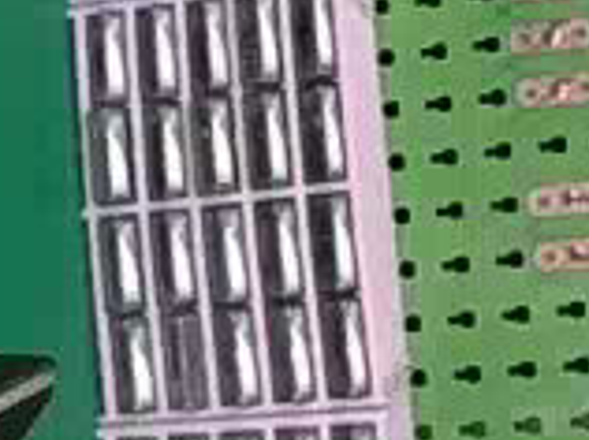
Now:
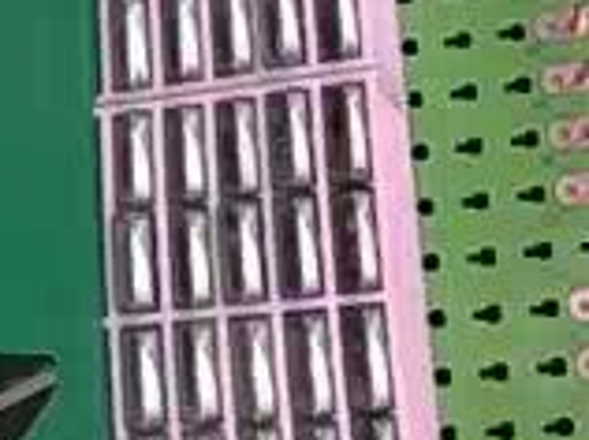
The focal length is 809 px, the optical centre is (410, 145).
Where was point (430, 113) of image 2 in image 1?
[396, 20]
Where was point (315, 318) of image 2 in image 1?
[283, 207]
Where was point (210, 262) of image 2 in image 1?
[184, 157]
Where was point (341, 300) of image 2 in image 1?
[308, 189]
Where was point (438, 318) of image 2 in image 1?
[402, 215]
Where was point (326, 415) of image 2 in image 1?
[295, 297]
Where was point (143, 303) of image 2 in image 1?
[120, 195]
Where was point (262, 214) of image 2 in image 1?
[233, 110]
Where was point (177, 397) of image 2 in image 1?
[154, 282]
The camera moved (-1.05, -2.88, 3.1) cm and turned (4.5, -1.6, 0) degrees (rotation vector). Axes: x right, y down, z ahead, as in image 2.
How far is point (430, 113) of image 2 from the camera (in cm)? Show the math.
In image 1: (396, 20)
Lens distortion: small
Corrected for the turn = (396, 20) rotated by (-4.5, 1.6, 0) degrees = (419, 84)
Parallax in y = 84 - 113 = -29 px
Pixels from centre = 84 - 145 = -61 px
Depth = (focal length * move down - pixels from centre * move ahead) / parallax = (809 * (-2.88) - (-61) * 3.1) / (-29) = (-2329.92 - (-189.1)) / (-29) = -2140.82 / (-29) = 73.8 cm
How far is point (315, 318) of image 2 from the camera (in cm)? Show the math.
In image 1: (283, 207)
Lens distortion: small
Corrected for the turn = (283, 207) rotated by (-4.5, 1.6, 0) degrees = (305, 271)
Parallax in y = 271 - 318 = -47 px
Pixels from centre = 271 - 145 = 126 px
Depth = (focal length * move down - pixels from centre * move ahead) / parallax = (809 * (-2.88) - 126 * 3.1) / (-47) = (-2329.92 - 390.6) / (-47) = -2720.52 / (-47) = 57.9 cm
